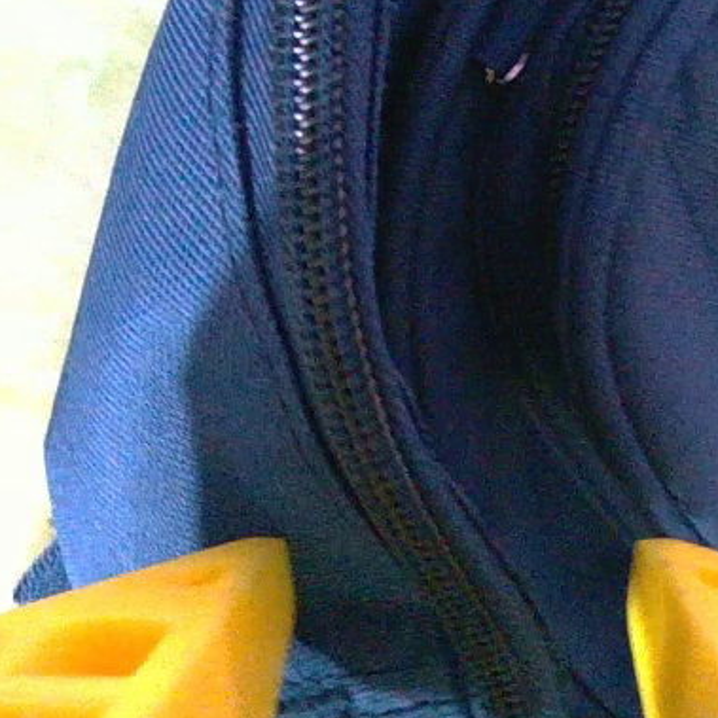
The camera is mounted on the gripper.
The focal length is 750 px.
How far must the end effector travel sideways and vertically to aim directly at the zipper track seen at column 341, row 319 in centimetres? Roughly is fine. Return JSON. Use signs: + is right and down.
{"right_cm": -1, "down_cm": -3}
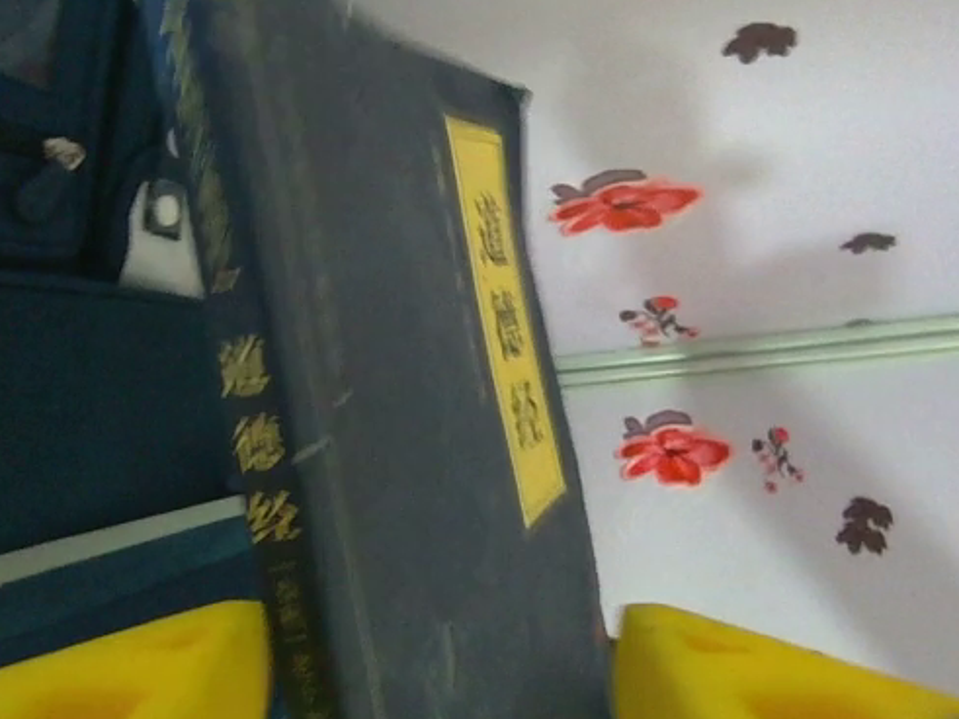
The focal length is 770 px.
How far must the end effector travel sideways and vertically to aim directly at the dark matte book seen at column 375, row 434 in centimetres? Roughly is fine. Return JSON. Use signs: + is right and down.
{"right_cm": -1, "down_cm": -1}
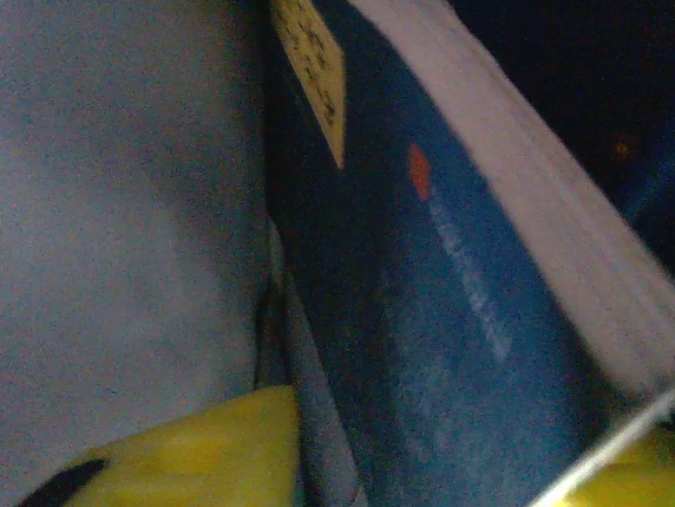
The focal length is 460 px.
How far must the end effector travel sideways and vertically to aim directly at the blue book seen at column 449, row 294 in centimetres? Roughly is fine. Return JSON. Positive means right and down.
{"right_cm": 1, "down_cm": -3}
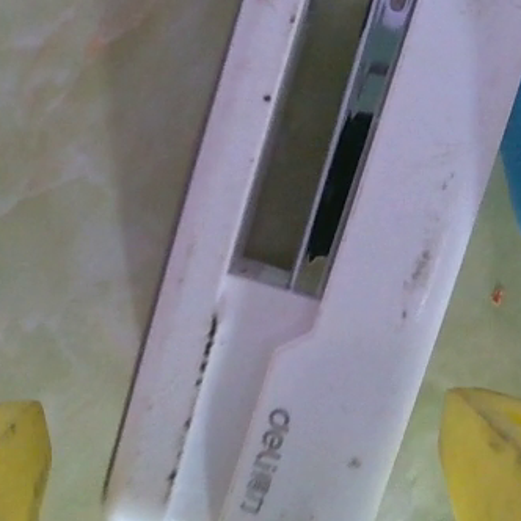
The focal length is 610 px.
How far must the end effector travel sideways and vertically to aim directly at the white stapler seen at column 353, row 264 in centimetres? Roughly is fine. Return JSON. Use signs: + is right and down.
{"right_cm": 1, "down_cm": -3}
